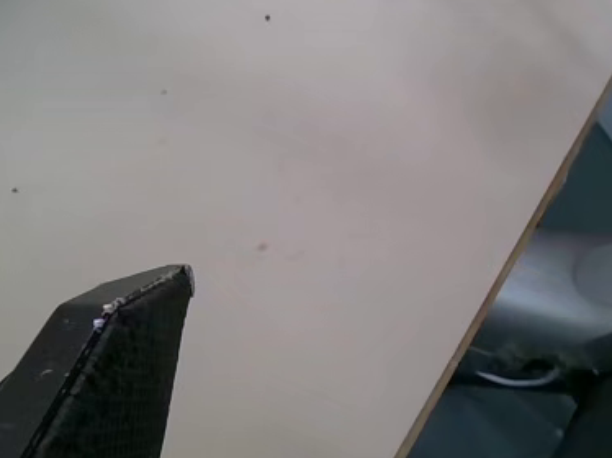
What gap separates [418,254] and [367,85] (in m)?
0.06

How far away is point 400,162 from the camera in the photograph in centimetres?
19.2

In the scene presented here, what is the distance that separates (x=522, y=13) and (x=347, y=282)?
0.15 m

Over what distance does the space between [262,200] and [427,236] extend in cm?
5.0

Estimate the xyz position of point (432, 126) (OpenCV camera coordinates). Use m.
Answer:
(0.041, -0.033, 0.204)

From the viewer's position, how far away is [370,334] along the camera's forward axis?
16.4 centimetres

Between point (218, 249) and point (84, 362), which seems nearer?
point (84, 362)

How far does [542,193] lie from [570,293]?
19.4 cm

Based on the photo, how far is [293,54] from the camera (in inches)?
7.66

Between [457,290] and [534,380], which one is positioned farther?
[534,380]

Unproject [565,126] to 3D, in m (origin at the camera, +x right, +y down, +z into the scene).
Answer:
(0.095, -0.038, 0.229)

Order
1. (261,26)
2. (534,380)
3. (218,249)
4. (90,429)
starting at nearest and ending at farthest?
(90,429) → (218,249) → (261,26) → (534,380)

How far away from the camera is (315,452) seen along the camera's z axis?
5.64 inches

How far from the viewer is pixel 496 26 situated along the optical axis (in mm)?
239

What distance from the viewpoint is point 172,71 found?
17.6 centimetres

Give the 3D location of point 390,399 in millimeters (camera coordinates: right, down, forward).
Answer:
(21, 42, 158)

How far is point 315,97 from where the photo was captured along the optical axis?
0.625ft

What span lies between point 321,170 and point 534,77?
0.345ft

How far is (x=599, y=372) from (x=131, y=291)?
1.155 ft

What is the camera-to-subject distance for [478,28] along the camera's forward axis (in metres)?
0.23

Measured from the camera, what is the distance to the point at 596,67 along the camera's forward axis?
0.25 m

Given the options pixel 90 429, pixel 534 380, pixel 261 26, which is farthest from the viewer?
pixel 534 380

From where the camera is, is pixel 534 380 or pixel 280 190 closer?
pixel 280 190
